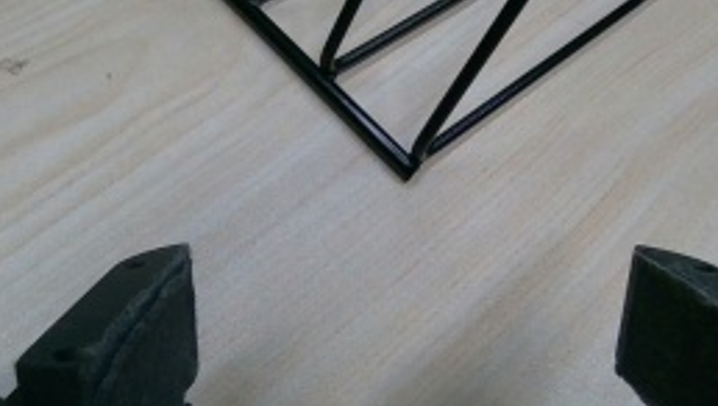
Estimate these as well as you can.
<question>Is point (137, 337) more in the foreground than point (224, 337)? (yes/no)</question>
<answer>yes</answer>
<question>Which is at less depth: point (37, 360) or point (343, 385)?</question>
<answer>point (37, 360)</answer>
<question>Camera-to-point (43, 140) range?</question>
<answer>roughly 0.139 meters</answer>
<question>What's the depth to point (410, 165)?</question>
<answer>roughly 0.145 meters</answer>
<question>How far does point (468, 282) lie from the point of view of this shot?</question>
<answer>roughly 0.135 meters</answer>
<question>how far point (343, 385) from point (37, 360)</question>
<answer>roughly 0.070 meters</answer>
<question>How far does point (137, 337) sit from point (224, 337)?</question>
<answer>roughly 0.053 meters</answer>
